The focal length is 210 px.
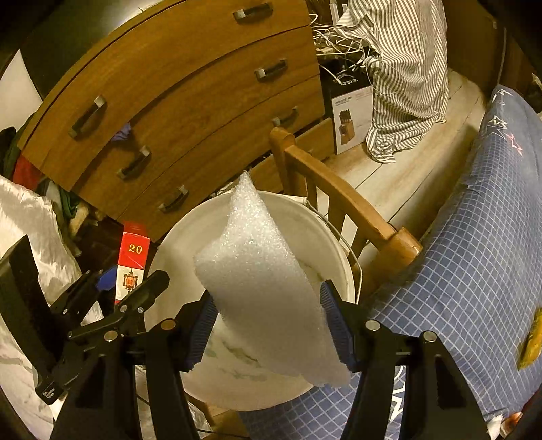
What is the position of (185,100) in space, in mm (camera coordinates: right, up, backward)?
(-192, 297, -375)

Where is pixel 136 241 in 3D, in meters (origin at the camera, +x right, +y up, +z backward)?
(-0.112, -0.008, -0.147)

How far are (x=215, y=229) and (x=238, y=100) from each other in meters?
0.38

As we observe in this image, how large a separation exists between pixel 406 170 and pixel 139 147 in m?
0.98

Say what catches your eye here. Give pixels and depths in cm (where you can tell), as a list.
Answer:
- bucket (176, 244): 25.0 cm
- chair (342, 200): 22.5 cm
- bed (474, 271)
- foam sheet (261, 288): 9.7 cm
- box (351, 115): 68.7 cm
- draped shirt (407, 68)

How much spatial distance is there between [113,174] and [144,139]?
0.12 m

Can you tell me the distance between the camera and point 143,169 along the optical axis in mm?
432

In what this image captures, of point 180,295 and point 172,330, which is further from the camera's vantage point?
point 180,295

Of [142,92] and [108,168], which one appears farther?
[108,168]

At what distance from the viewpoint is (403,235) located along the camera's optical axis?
0.543ft

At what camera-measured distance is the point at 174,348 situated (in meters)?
0.06

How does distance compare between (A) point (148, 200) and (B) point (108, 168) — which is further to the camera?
(A) point (148, 200)

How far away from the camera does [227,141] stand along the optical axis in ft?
1.75

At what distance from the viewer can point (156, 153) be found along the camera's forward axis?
42.7 centimetres

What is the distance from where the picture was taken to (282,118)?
58.1 centimetres

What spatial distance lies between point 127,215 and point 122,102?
316mm

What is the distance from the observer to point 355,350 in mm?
62

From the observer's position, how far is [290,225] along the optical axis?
0.809ft
